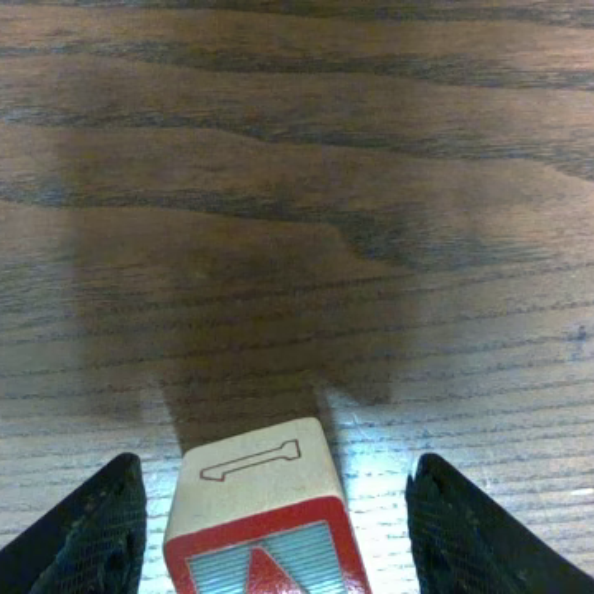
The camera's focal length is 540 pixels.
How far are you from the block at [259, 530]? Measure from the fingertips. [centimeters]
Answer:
1.6 centimeters
